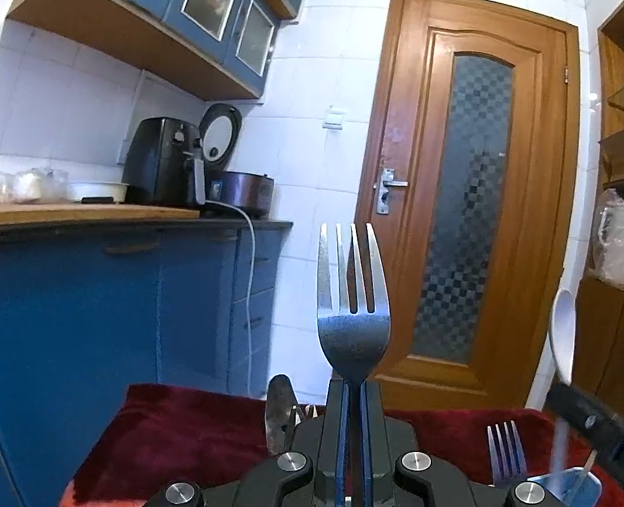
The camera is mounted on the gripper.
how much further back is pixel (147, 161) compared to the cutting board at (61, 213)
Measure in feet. 1.7
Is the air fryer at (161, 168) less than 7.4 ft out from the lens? yes
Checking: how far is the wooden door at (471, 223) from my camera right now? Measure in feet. 4.3
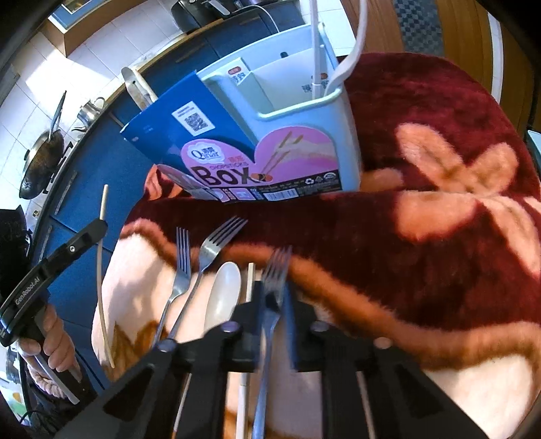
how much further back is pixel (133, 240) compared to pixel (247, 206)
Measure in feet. 0.3
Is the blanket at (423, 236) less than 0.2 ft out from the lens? no
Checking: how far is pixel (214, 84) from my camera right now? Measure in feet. 0.3
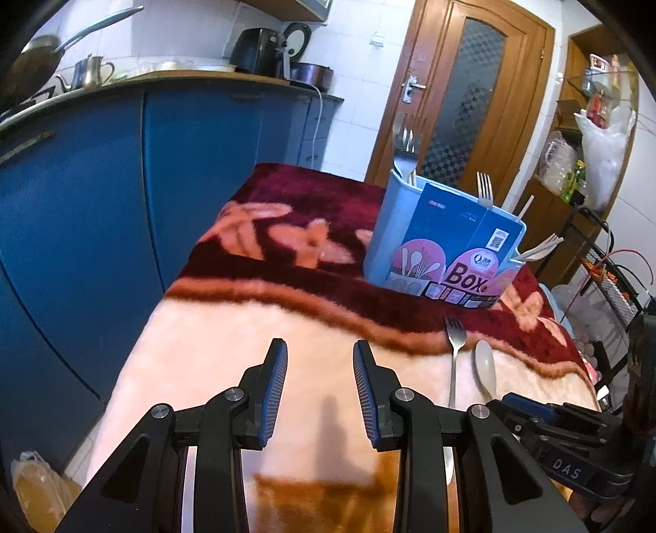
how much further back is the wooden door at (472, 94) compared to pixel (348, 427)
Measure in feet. 2.6
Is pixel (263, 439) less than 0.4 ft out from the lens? yes
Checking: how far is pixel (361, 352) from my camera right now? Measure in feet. 0.3
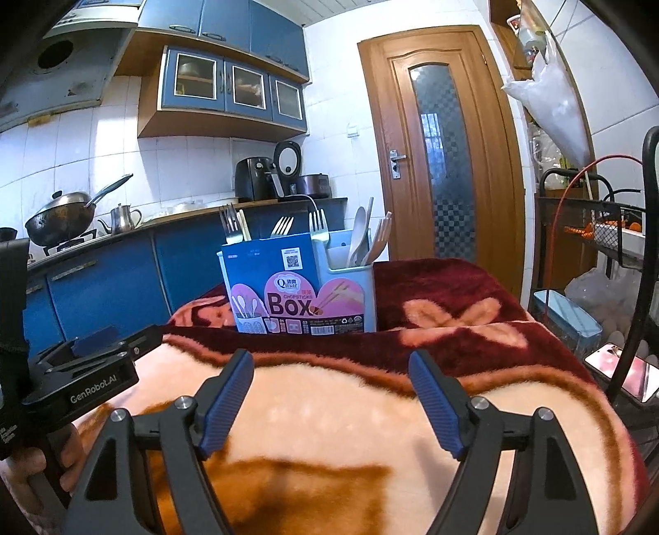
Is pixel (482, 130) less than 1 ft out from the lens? no
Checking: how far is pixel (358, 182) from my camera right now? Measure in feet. 5.0
